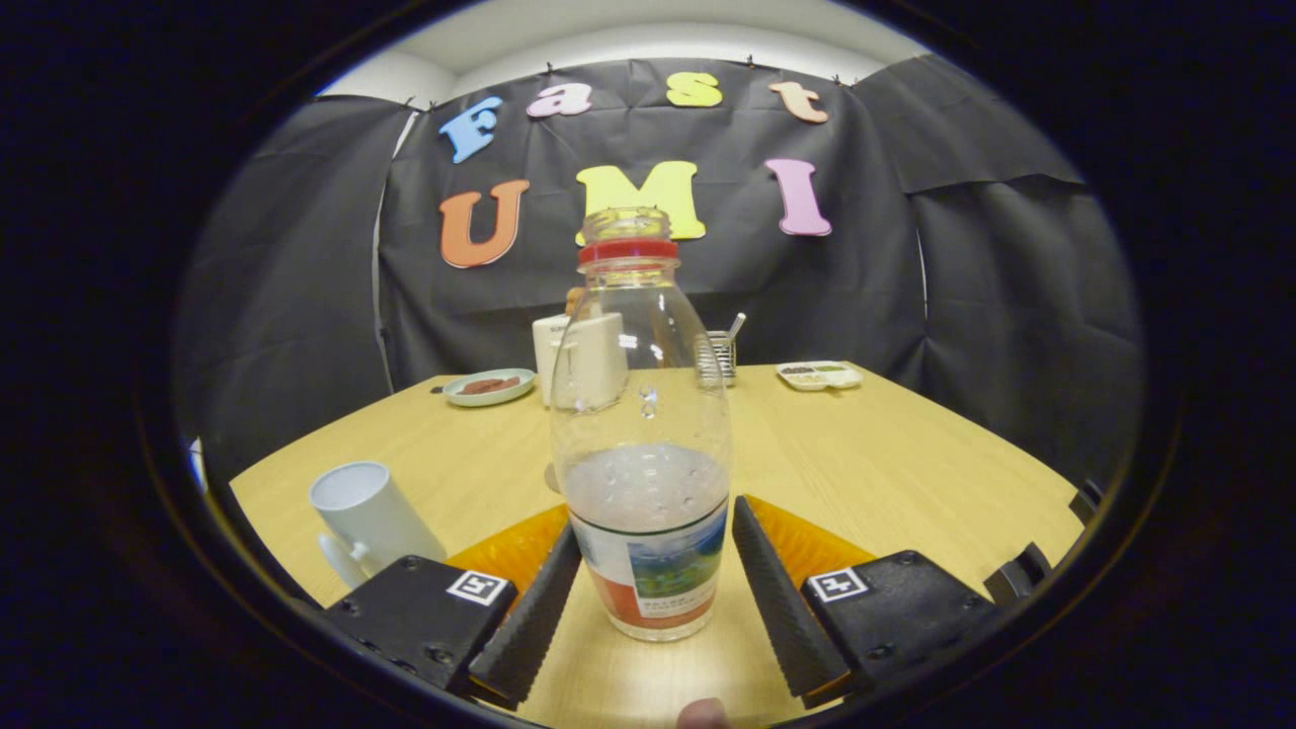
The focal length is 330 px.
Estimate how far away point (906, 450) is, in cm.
30.2
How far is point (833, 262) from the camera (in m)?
0.757
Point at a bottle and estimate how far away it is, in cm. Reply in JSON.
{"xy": [641, 408], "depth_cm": 9.6}
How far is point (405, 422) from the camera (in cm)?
48.4
